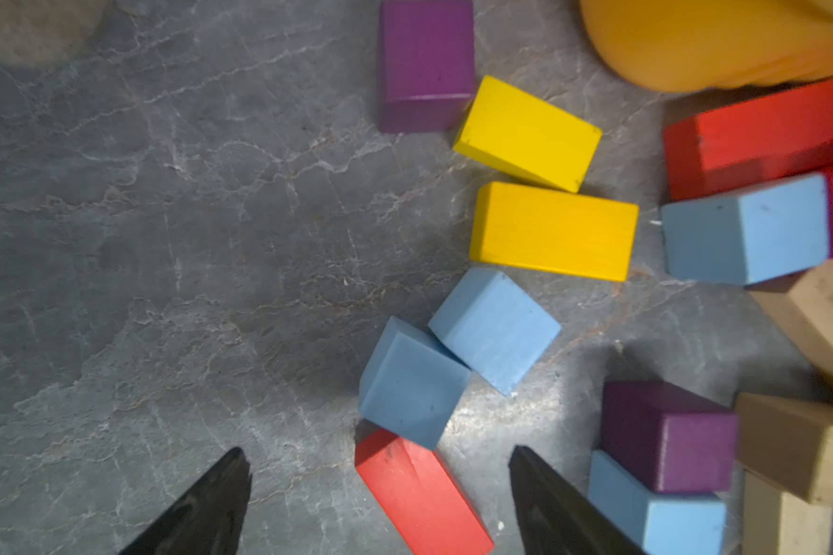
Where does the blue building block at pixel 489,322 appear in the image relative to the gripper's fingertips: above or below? Above.
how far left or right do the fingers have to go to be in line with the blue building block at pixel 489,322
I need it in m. 0.037 meters to the right.
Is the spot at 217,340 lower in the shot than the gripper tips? No.
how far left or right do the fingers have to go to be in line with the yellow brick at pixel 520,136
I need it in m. 0.053 meters to the right.
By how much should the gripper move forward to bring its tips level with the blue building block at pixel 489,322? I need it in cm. 2.5 centimeters.
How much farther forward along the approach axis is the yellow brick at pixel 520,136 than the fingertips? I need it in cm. 6.5 centimeters.
